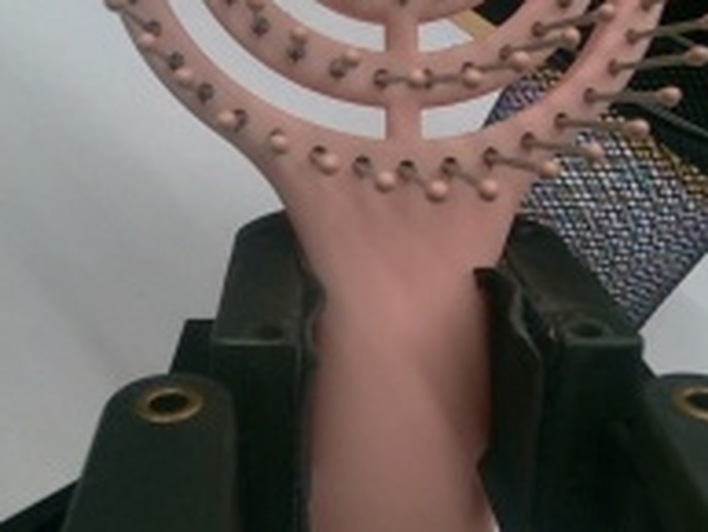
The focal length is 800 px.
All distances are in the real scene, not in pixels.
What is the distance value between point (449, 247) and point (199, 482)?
42mm

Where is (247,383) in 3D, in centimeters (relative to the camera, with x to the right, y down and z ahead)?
(-1.0, 1.1, 7.5)

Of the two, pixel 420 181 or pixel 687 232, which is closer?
pixel 420 181

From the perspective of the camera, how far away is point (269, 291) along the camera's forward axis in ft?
0.279

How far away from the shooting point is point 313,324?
86 mm

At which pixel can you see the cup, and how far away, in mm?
[665,177], 219 mm

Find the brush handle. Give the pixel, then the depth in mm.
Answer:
[390,390], 89 mm

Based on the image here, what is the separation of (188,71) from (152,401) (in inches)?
1.42

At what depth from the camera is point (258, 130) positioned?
88mm

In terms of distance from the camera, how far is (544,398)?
0.077 meters

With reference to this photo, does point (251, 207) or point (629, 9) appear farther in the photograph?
point (251, 207)

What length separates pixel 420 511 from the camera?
0.088m

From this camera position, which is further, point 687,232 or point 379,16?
point 687,232

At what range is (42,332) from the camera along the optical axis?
0.203m

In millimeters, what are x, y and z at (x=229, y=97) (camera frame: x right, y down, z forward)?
(-14, -19, 86)

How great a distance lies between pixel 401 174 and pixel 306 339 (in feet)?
0.076

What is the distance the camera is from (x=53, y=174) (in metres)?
0.249

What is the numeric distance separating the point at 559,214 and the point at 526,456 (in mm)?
165

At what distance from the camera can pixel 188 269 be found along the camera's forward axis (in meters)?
0.242
